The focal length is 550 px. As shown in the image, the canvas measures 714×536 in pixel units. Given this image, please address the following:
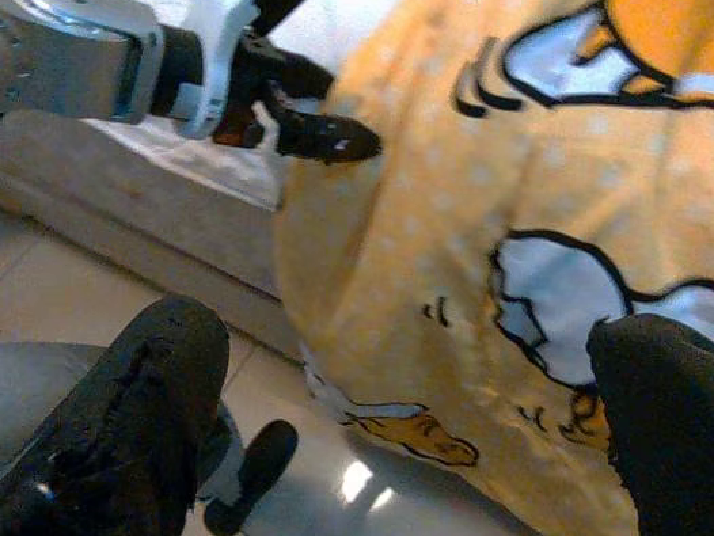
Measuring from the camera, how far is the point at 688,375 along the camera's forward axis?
7.4 centimetres

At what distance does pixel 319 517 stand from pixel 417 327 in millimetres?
511

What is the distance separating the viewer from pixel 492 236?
313 mm

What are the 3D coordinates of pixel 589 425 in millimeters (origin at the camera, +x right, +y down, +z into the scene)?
(151, 102, 349)

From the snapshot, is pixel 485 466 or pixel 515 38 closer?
pixel 515 38

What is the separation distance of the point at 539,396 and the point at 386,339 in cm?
11.2

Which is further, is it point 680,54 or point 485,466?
point 485,466

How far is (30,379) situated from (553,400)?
13.59 inches

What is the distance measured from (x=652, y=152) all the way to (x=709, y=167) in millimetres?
27

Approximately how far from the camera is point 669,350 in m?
0.080

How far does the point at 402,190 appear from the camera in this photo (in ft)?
1.111

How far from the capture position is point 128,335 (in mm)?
82

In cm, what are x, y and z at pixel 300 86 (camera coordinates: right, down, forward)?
(-3.4, -11.0, 33.4)

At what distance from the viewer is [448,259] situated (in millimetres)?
335

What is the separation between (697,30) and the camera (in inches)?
10.77

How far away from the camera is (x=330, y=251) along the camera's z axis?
0.406 meters

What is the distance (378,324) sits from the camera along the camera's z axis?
0.391 metres

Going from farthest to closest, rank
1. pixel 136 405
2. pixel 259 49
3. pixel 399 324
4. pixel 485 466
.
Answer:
pixel 485 466 → pixel 399 324 → pixel 259 49 → pixel 136 405

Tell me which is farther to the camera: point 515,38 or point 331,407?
point 331,407

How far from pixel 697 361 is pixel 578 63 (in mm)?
239

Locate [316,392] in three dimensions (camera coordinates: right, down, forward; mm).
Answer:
(-41, 130, 566)

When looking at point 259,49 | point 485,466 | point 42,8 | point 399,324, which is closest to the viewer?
point 42,8

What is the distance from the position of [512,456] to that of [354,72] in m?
0.327
